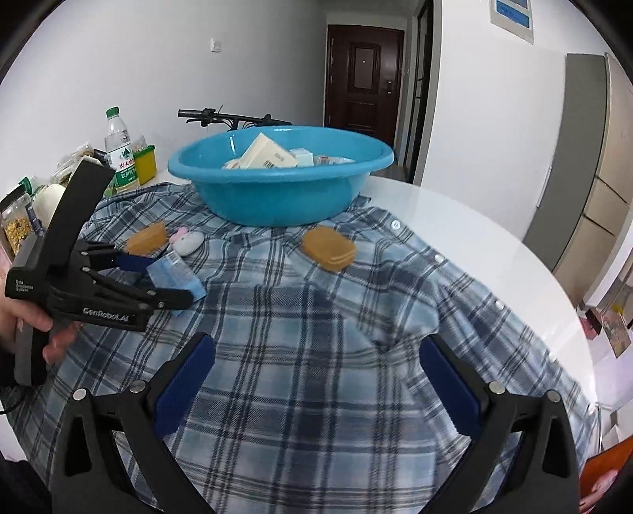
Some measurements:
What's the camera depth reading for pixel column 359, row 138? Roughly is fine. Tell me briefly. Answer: 40 cm from the camera.
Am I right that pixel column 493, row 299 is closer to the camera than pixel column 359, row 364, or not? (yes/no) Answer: no
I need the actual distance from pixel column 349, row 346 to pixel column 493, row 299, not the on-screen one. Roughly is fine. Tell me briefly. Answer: 19 cm
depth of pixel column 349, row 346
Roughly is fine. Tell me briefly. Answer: Approximately 17 cm.
